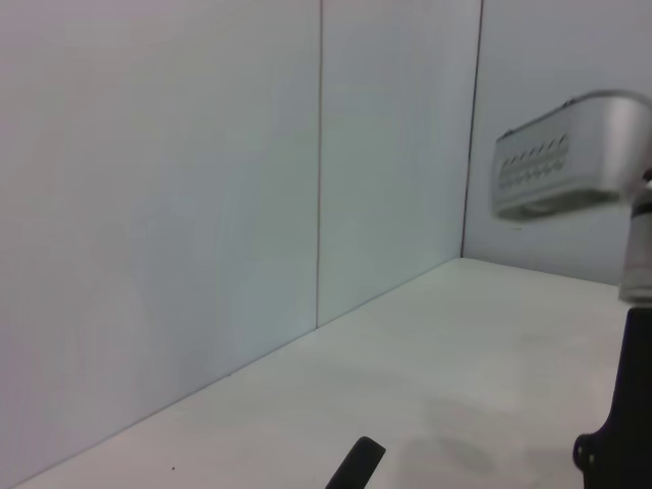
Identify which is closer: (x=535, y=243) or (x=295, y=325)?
(x=295, y=325)

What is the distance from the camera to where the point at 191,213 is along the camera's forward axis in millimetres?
512

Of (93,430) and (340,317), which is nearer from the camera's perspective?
(93,430)

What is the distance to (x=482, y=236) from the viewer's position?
98.7 cm

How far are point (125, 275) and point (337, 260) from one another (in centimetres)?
29.2

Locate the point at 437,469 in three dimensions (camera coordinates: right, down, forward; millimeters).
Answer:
(88, 165, 463)

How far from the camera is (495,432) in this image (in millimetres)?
513

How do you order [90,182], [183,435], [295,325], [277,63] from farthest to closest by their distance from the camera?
[295,325], [277,63], [183,435], [90,182]

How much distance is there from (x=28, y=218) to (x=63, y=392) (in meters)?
0.132

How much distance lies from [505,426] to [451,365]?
113 millimetres

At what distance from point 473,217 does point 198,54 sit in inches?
24.15

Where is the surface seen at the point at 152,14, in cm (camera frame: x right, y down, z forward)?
(-11.9, -16.7, 44.8)

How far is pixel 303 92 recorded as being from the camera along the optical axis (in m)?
0.604

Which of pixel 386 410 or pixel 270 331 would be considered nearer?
pixel 386 410

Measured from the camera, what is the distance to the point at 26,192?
396 mm

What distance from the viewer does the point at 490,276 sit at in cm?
91.3

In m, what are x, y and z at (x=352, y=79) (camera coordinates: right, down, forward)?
(0.036, -0.180, 0.670)

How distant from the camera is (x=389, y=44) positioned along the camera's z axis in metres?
0.719

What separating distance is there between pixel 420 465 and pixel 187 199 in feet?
0.903

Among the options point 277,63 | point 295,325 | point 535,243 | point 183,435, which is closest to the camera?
point 183,435

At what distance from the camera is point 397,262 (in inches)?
32.83

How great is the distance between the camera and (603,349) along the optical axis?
67.4 cm

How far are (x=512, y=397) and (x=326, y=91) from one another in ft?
1.141
